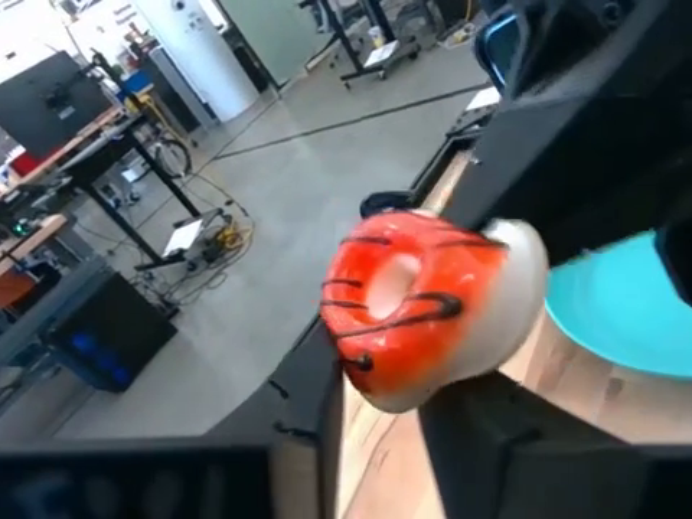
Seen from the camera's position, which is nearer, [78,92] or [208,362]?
[208,362]

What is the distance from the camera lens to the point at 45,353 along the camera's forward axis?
2.48m

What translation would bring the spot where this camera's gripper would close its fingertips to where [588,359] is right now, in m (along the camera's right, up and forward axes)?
(0.163, -0.051, 0.221)

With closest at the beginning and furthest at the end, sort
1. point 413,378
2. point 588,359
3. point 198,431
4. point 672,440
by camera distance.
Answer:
point 413,378
point 672,440
point 588,359
point 198,431

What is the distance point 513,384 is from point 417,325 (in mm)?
18

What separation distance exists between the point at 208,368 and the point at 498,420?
7.224ft

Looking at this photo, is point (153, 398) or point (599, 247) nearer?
point (599, 247)

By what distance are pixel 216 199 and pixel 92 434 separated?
189.9 centimetres

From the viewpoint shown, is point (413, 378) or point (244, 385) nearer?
point (413, 378)

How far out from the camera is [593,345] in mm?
315

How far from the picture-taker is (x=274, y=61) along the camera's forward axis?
475.1 centimetres

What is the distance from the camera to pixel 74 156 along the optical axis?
2.85 m

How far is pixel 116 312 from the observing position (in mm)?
2299

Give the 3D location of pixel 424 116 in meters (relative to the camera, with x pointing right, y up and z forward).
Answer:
(0.505, 0.925, 3.020)

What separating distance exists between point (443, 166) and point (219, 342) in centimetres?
184.8

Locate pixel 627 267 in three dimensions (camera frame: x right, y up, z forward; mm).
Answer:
(220, -6, 364)

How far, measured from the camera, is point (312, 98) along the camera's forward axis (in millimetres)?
4627

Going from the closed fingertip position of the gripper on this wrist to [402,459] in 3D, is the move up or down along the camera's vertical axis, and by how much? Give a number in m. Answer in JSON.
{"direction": "down", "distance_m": 0.129}

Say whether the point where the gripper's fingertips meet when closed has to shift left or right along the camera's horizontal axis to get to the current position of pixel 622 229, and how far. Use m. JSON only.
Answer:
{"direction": "right", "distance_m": 0.044}

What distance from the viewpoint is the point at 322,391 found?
72 mm

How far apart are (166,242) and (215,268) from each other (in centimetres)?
63.6

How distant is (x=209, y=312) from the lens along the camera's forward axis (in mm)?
2533

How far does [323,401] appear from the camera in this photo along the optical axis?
0.227ft

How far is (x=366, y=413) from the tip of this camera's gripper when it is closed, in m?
0.31

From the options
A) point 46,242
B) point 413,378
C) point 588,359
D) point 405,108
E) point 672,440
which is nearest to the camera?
point 413,378

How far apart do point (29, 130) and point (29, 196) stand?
1.378 ft

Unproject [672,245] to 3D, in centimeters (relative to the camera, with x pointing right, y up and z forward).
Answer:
(10.4, 0.4, 14.8)
